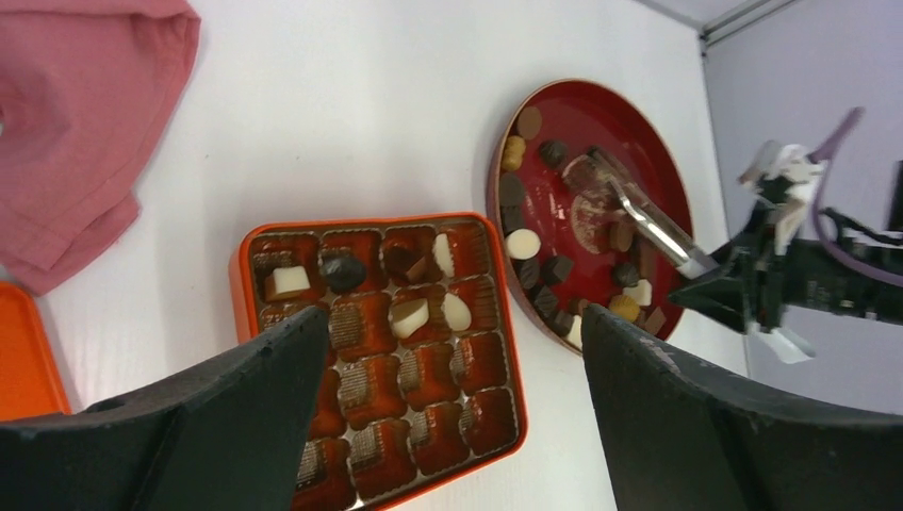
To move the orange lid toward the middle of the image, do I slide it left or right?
Right.
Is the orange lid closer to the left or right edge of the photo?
Left.
